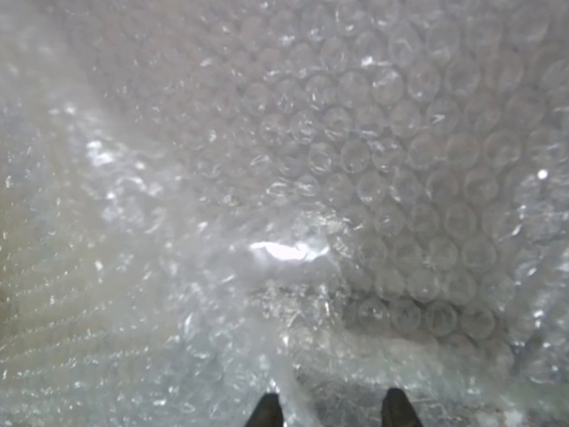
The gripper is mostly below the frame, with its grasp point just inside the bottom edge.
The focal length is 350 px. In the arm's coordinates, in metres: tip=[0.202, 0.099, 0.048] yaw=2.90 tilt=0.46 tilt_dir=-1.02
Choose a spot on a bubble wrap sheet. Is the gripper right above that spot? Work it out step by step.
Bubble wrap sheet: pixel (325, 153)
Where the gripper would land: (366, 343)
Error right in the picture ≈ -0.011 m
Error up in the picture ≈ 0.064 m
Picture right, in the arm's axes = (cos(yaw), sin(yaw)) = (cos(2.90), sin(2.90)) = (-0.971, 0.239)
Picture up, in the arm's axes = (-sin(yaw), cos(yaw)) = (-0.239, -0.971)
Move = error right * picture right + error up * picture up = -0.011 * (-0.971, 0.239) + 0.064 * (-0.239, -0.971) = (-0.005, -0.065) m
Goal = tip + move = (0.202, 0.099) + (-0.005, -0.065) = (0.197, 0.034) m
Distance to move = sqrt((-0.005)^2 + (-0.065)^2) = 0.065 m
Lined up (within 0.02 m)? 0.065 >= 0.02, so no
